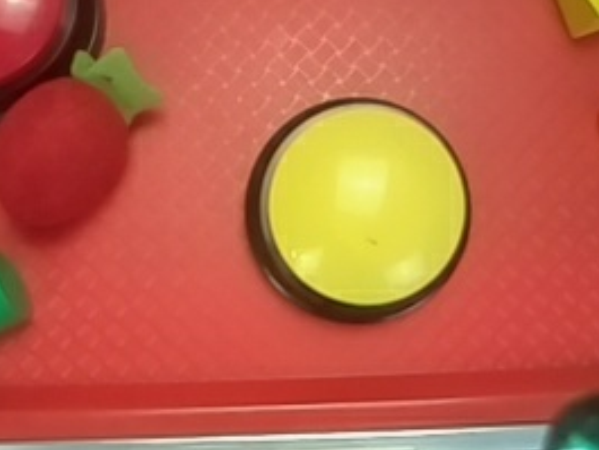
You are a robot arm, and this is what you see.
Q: Of the two, the matte red strawberry toy at <57, 150> and pixel <211, 159>, which is closest to the camera?
A: The matte red strawberry toy at <57, 150> is closer.
Q: What is the distance between the tray at <261, 374> and pixel <276, 26>, measured point to point?
A: They're about 13.8 cm apart.
Q: Would you say the tray at <261, 374> lies more than 50 cm from where the camera is?
A: No.
